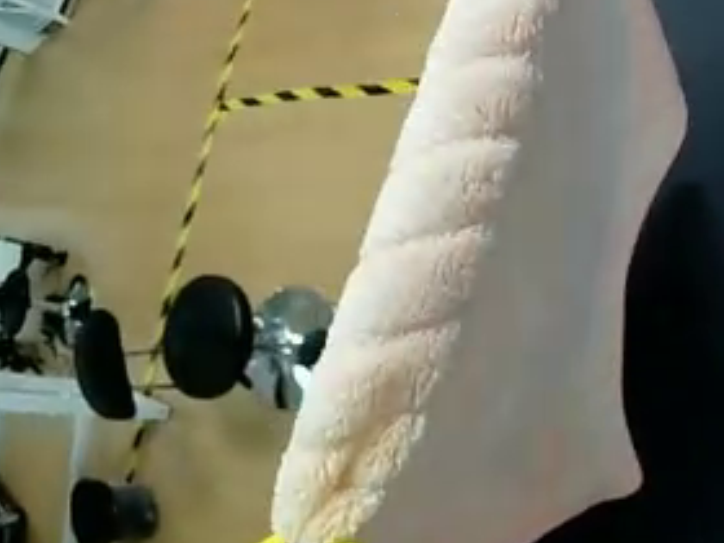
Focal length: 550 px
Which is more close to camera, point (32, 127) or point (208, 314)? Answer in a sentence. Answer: The nearer to the camera, of point (32, 127) and point (208, 314), is point (208, 314).
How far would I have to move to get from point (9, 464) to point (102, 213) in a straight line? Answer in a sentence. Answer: From point (9, 464) to point (102, 213) it is 4.7 ft.
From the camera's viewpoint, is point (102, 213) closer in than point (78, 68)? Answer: yes
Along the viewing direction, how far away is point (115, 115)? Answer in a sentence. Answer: Point (115, 115) sits 7.6 ft from the camera.
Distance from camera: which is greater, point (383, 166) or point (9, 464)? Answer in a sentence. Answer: Of point (383, 166) and point (9, 464), the more distant from the viewpoint is point (9, 464).
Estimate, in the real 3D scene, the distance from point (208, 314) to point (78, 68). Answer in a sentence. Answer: The direct distance between point (208, 314) and point (78, 68) works out to 7.6 ft.
